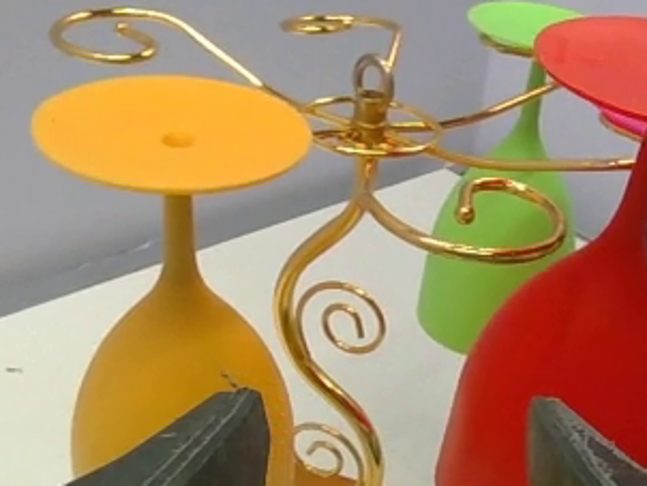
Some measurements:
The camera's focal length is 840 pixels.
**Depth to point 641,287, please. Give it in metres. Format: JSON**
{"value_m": 0.24}

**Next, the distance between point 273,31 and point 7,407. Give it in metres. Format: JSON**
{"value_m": 0.42}

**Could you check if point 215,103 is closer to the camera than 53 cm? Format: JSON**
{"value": true}

